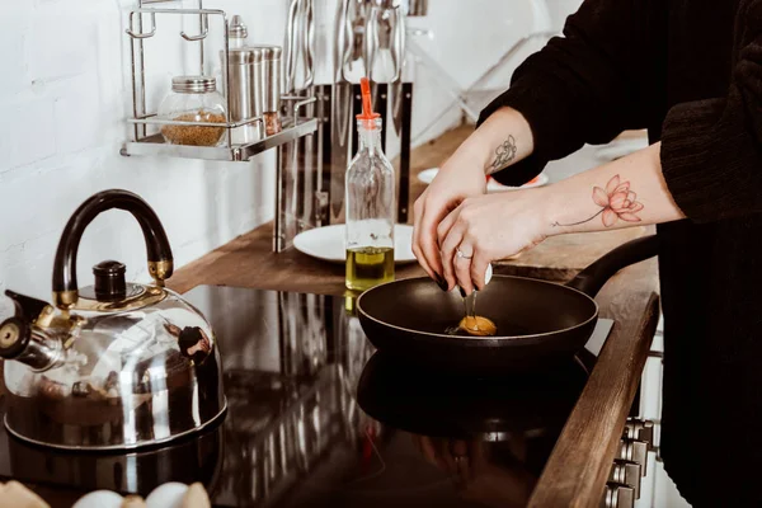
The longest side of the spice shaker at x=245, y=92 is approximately 0.1 metres.
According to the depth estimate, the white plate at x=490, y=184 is 2.4 metres from the camera.
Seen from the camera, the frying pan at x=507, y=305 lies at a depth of 1.7 metres.
